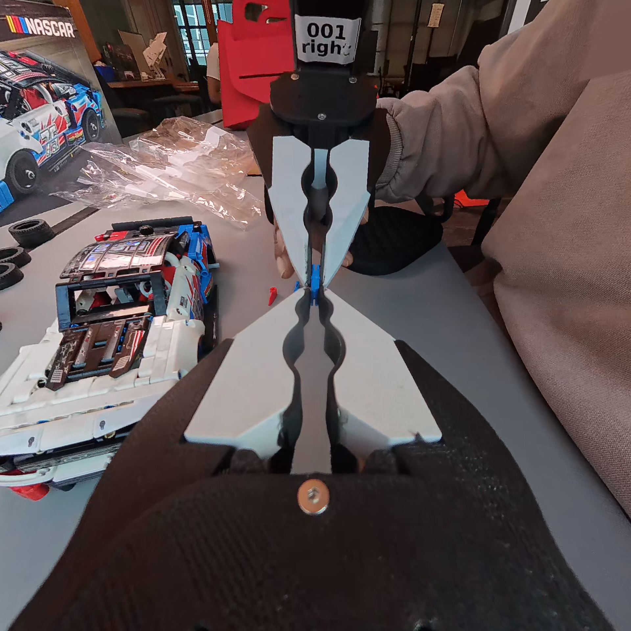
the surface at x=235, y=194 depth (meters):
0.475
the surface at x=429, y=453 distance from lens (meters):
0.061
estimated depth of the surface at x=338, y=46 (meters):
0.170
the surface at x=576, y=160 ↔ the surface at x=235, y=194 distance (meters):
0.450
distance from camera to the surface at x=388, y=89 (meters):
4.548
the surface at x=629, y=254 / the surface at x=388, y=89 distance (meters):
5.943
Distance (the surface at x=429, y=453, the surface at x=257, y=22) (meters):
1.107
